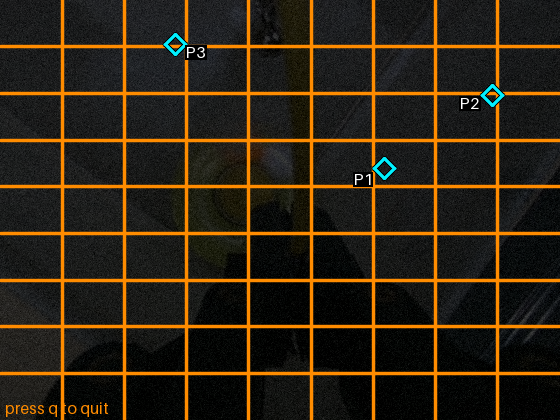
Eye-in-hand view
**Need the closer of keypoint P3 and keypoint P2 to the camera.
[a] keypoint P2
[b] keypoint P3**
a

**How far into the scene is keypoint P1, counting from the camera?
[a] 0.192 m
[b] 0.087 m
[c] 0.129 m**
a

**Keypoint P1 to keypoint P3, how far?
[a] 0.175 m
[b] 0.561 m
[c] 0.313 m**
a

